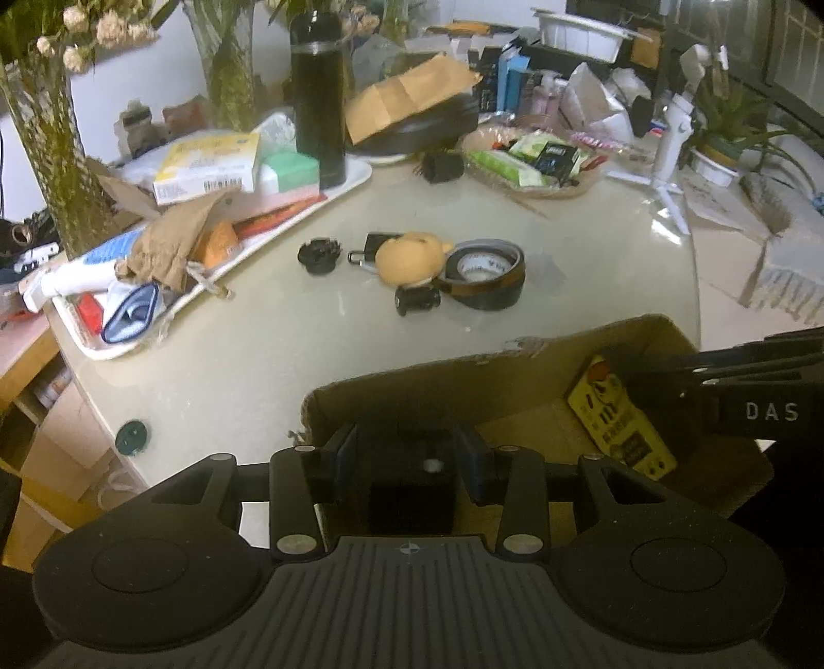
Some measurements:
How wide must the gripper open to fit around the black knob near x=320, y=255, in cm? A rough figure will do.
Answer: ~4 cm
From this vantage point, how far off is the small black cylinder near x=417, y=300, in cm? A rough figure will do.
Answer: ~31 cm
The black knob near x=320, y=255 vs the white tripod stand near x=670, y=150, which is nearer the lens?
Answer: the black knob
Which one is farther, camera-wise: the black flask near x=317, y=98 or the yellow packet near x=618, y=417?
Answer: the black flask
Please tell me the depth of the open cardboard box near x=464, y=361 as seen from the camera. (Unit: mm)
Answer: ~192 mm
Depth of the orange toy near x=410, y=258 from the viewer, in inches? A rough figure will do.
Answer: ~12 in
